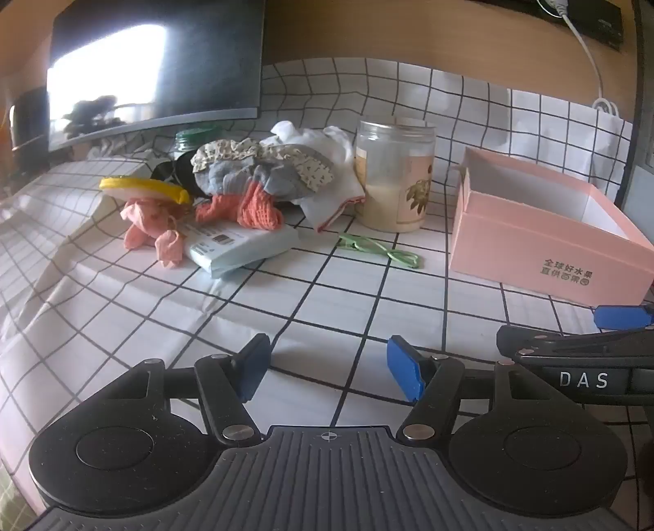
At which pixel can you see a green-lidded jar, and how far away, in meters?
(196, 136), 0.338 meters

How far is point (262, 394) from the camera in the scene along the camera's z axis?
0.486 feet

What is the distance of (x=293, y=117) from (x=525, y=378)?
1.564 ft

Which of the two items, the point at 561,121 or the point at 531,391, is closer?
the point at 531,391

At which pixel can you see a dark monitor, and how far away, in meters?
(155,69), 0.369 meters

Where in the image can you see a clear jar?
[394,175]

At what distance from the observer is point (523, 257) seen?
0.667 ft

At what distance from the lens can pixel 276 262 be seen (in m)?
0.246

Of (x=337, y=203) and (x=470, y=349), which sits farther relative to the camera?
(x=337, y=203)

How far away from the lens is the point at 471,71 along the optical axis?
0.352 m

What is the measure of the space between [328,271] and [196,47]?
0.397 m

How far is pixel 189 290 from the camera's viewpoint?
0.706 feet

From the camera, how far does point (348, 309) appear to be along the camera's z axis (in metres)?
0.203

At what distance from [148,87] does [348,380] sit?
1.790 ft

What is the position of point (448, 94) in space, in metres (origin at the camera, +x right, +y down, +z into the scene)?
(0.169, -0.249, 0.355)

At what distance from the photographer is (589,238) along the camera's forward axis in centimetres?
16.9

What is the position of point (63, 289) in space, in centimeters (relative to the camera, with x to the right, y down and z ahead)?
(-24.6, 1.7, 20.7)

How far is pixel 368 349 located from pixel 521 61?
47.1cm

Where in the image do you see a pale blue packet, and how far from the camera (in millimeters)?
(241, 247), 236 millimeters

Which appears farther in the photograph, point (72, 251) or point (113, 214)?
point (113, 214)

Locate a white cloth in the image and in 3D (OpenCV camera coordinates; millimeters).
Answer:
(345,183), at (17, -83, 282)

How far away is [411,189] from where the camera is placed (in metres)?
0.262

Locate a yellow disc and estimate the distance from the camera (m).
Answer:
(143, 188), 0.233 m
